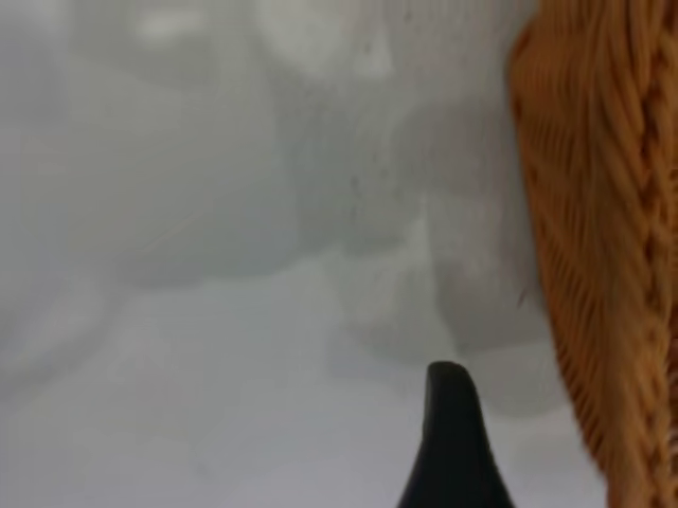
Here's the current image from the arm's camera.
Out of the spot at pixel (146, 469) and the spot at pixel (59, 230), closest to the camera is the spot at pixel (59, 230).
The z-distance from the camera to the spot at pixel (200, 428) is 23.8 centimeters.
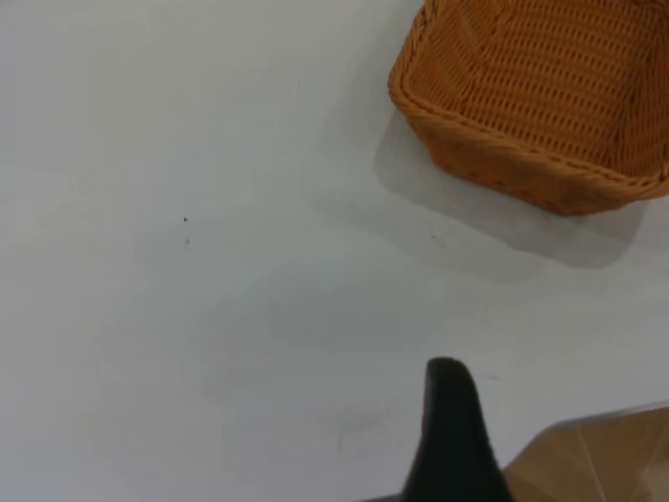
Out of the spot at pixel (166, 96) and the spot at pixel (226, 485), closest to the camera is the spot at pixel (226, 485).
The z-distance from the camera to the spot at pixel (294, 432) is 43.3 centimeters.
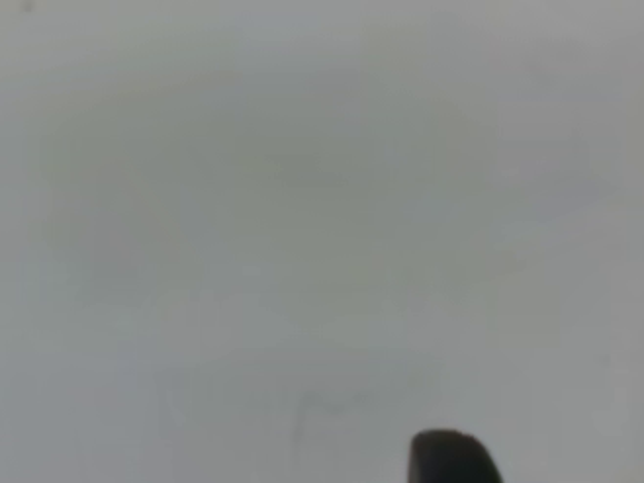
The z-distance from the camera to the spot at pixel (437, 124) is 45.6 centimeters.
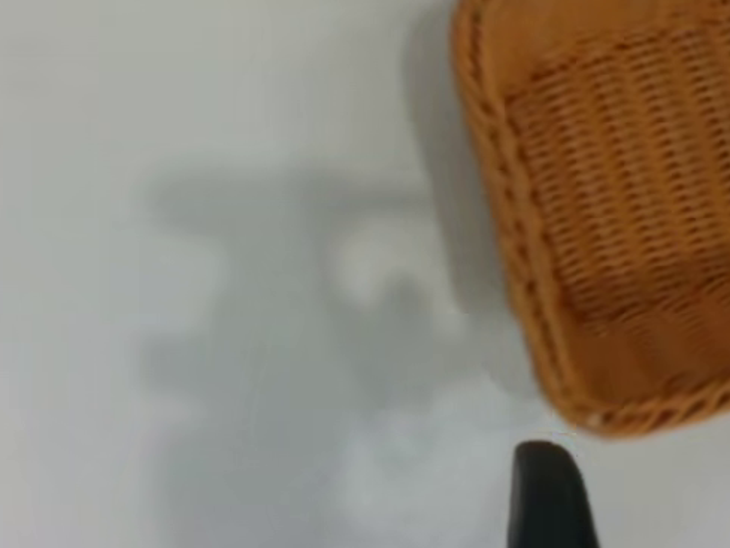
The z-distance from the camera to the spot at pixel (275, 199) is 45.4 centimeters.
